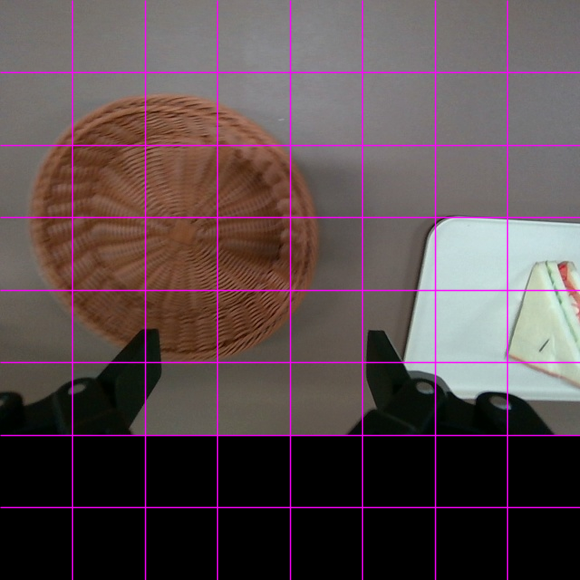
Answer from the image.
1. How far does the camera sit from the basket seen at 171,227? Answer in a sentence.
I'd say 40.3 centimetres.
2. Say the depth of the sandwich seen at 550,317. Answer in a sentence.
It's about 46.5 centimetres away.
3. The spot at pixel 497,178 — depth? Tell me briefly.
Around 41.3 centimetres.
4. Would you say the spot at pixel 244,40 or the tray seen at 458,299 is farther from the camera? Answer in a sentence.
The more distant is the tray seen at 458,299.
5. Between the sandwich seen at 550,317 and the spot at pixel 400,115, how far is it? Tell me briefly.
Looks like 34.1 centimetres.
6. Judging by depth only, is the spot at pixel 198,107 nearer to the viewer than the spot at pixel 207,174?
Yes
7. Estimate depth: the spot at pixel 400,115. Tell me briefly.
Roughly 38.8 centimetres from the viewpoint.
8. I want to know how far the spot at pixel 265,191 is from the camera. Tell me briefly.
Maybe 39.2 centimetres.
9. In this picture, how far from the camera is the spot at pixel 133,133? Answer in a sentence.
Its depth is about 36.0 centimetres.
